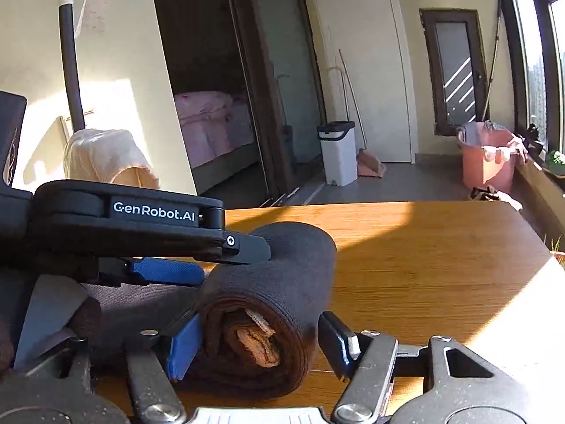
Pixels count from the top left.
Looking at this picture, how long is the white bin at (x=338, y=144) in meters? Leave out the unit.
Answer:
0.41
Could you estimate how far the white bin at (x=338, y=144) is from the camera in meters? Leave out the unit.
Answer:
1.89
